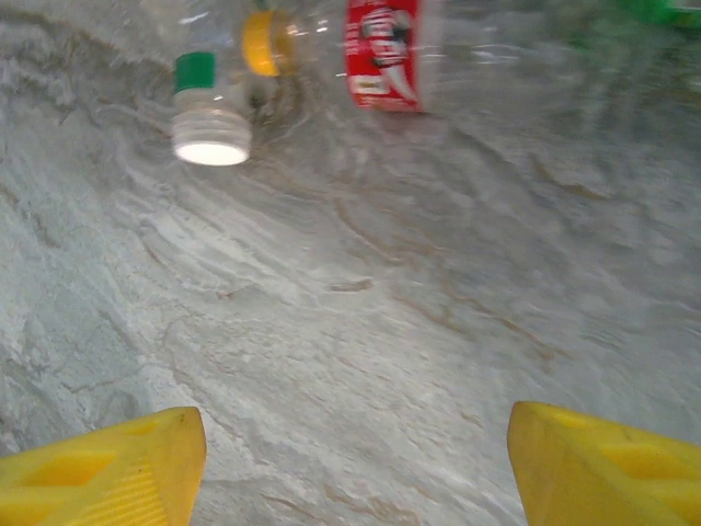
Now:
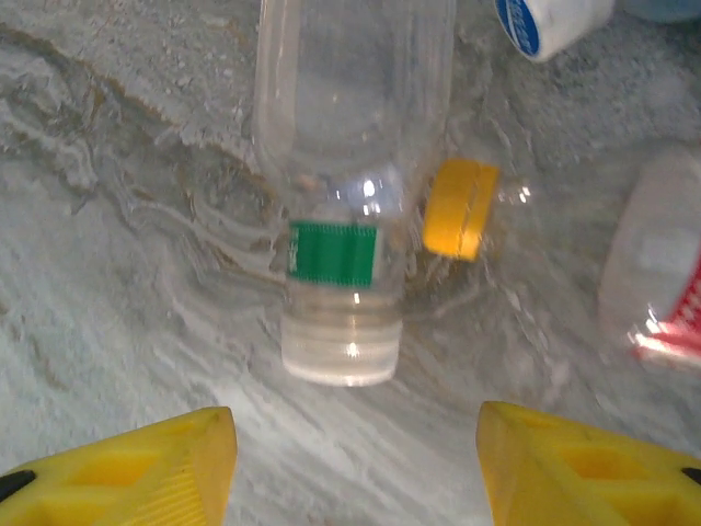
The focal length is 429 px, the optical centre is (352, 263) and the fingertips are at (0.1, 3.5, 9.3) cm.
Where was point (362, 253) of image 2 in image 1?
[207, 68]
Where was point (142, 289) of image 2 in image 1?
[106, 164]
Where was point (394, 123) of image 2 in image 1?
out of view
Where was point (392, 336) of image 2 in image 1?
[236, 126]
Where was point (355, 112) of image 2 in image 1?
out of view
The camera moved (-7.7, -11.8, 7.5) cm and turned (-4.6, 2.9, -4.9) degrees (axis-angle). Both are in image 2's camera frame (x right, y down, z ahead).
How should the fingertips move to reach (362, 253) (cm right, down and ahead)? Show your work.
Same point in image 1: (207, 68)
Lens distortion: small
With the camera's turn undone = (207, 68) rotated by (4.6, -2.9, 4.9) degrees = (195, 7)
Shift in y = 7 - 253 = -246 px
Pixels from centre = 7 - 263 = -256 px
Depth = (focal length * move down - pixels from centre * move ahead) / shift = (429 * (-11.8) - (-256) * 7.5) / (-246) = (-5062.2 - (-1920)) / (-246) = -3142.2 / (-246) = 12.8 cm
Right of the camera = (x - centre x) * depth / focal length = (362 - 352) * 12.8 / 429 = 0.3 cm
Down from the camera = (y - centre y) * depth / focal length = (253 - 263) * 12.8 / 429 = -0.3 cm
Offset = (right, down, depth) - fingertips = (0.3, -0.3, 12.8) - (0.1, 3.5, 9.3) = (0.2, -3.8, 3.5) cm
Would closing now pinch that exact spot? no
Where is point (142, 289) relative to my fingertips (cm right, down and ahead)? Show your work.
Same point in image 1: (106, 164)
Lens distortion: small
With the camera's turn undone = (106, 164) rotated by (4.6, -2.9, 4.9) degrees = (81, 100)
Shift in y = 100 - 289 = -189 px
Pixels from centre = 100 - 263 = -163 px
Depth = (focal length * move down - pixels from centre * move ahead) / shift = (429 * (-11.8) - (-163) * 7.5) / (-189) = (-5062.2 - (-1222.5)) / (-189) = -3839.7 / (-189) = 20.3 cm
Right of the camera = (x - centre x) * depth / focal length = (142 - 352) * 20.3 / 429 = -9.9 cm
Down from the camera = (y - centre y) * depth / focal length = (289 - 263) * 20.3 / 429 = 1.2 cm
Offset = (right, down, depth) - fingertips = (-9.9, 1.2, 20.3) - (0.1, 3.5, 9.3) = (-10.0, -2.3, 11.0) cm
Would closing now pinch that exact spot? no
